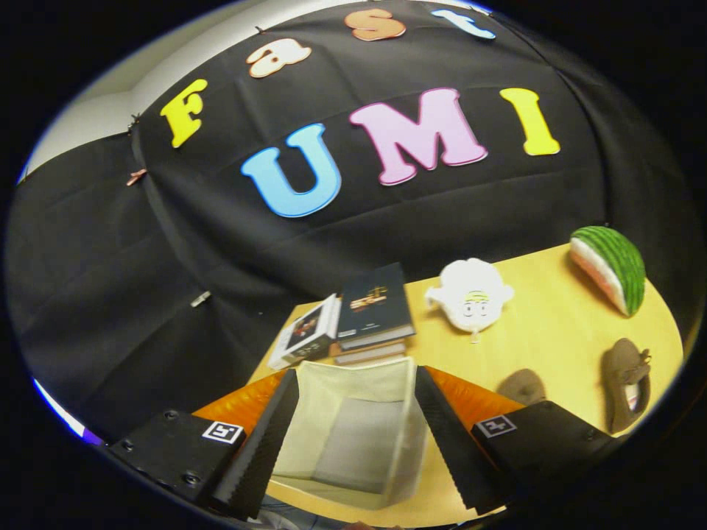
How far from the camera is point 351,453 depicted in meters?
0.308

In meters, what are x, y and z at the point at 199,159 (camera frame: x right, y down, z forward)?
(-0.634, -0.508, 0.760)

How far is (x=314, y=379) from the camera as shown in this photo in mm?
387

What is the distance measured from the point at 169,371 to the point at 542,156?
1750 millimetres

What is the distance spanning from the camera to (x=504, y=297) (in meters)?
0.457

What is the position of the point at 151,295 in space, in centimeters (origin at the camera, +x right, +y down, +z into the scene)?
(-89.6, 14.1, 78.4)

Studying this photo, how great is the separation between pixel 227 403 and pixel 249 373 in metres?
1.195

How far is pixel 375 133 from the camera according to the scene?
0.647 metres

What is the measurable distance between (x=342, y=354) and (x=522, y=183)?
32.48 inches

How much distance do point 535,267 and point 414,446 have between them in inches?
24.90

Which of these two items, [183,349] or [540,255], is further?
[183,349]

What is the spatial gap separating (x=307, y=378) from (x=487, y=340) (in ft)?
1.256

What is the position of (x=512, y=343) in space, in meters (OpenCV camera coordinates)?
(0.334, 0.185, 0.402)

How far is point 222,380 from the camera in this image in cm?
90.6

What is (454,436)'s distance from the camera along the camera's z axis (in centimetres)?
6.7

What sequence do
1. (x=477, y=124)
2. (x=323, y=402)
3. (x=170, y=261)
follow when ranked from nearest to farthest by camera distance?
(x=323, y=402) < (x=477, y=124) < (x=170, y=261)

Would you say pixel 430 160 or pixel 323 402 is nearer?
pixel 323 402

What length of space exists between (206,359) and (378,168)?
1168mm

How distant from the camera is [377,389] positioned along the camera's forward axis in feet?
1.217

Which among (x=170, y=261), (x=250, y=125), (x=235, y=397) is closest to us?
(x=235, y=397)

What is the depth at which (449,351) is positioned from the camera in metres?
0.473

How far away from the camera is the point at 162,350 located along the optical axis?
2.412 ft

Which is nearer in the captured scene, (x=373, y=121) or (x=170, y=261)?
(x=373, y=121)
